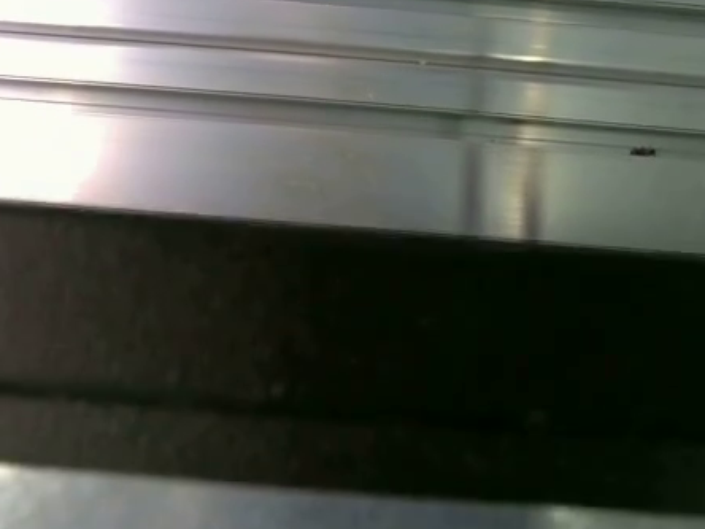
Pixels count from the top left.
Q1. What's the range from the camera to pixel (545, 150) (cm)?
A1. About 22.1 cm

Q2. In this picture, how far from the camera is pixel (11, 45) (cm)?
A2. About 19.6 cm

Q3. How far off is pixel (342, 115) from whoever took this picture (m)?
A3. About 0.212 m

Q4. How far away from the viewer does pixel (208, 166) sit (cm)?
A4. About 21.1 cm

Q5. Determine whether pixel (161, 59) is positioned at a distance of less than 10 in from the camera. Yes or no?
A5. Yes

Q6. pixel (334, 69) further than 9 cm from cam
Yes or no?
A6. Yes

